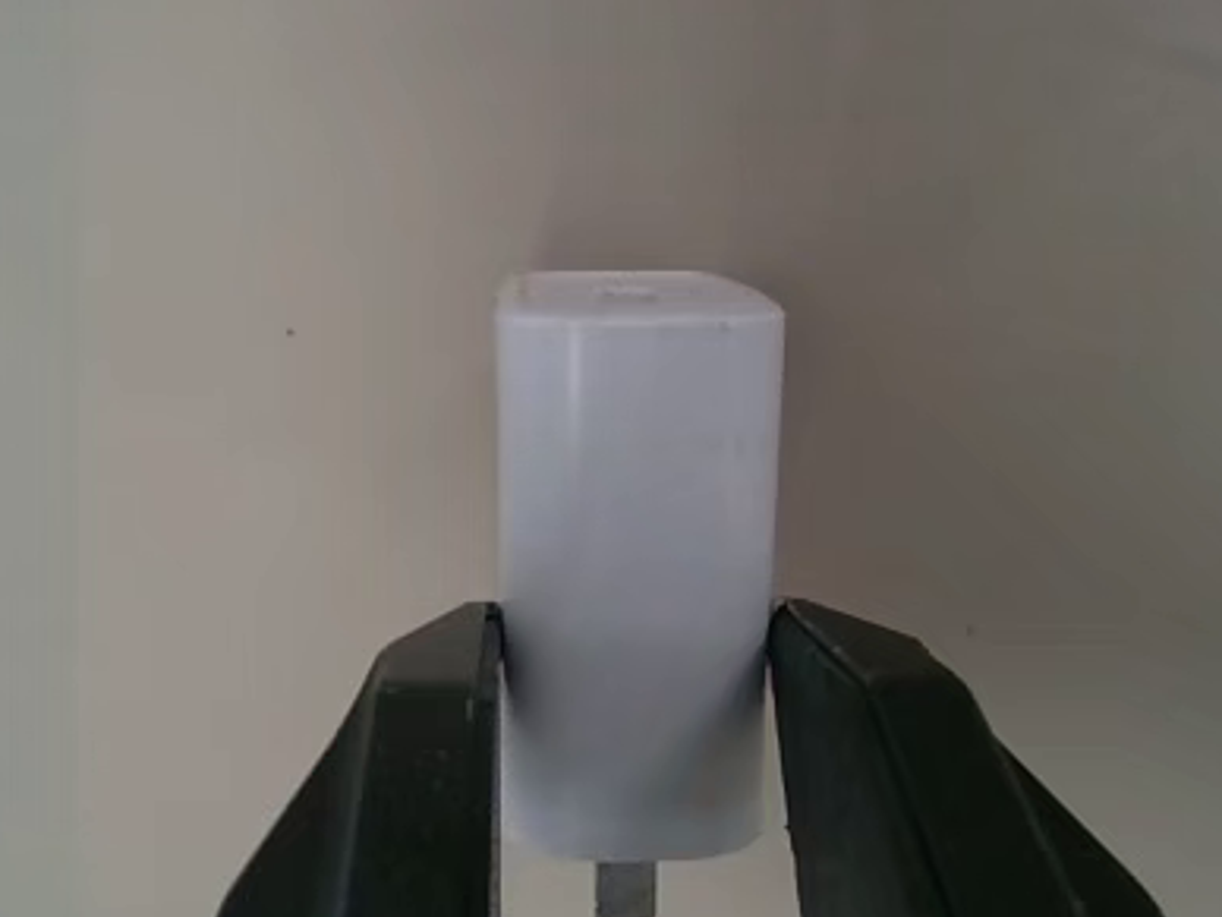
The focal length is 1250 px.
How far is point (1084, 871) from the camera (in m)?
0.07
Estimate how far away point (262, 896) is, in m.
0.07
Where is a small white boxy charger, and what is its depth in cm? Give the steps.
Pixel: (634, 373)
Edges: (502, 597), (770, 597)
Size in pixels = 770 - 502 = 268 px
Actual size ≈ 2.1 cm
Distance = focal length * actual size / size in pixels = 1250 * 2.1 / 268 = 9.8 cm
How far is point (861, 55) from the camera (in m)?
0.11
